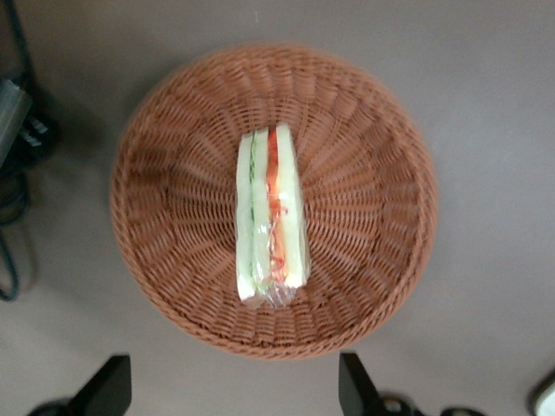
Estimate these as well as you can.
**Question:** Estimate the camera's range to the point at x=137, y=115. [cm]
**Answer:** 31.0 cm

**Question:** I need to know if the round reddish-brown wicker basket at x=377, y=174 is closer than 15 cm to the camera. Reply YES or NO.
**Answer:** NO

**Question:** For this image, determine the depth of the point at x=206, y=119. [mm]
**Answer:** 337 mm

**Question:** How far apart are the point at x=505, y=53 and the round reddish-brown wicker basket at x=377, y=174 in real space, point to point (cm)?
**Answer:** 15.4 cm

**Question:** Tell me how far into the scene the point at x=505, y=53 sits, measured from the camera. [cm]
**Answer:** 32.0 cm

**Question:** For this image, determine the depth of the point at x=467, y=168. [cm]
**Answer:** 34.8 cm

